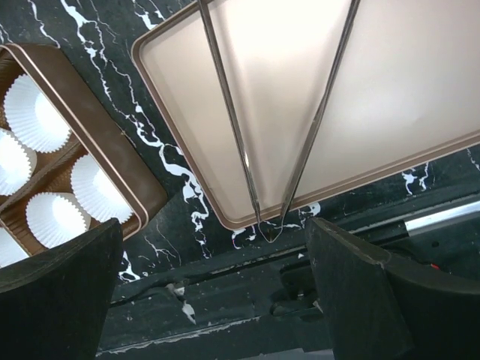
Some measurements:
Of the two candidates, the tray at <436, 80> and the white pleated cup at <1, 160>, the one nearest the TCP is the tray.
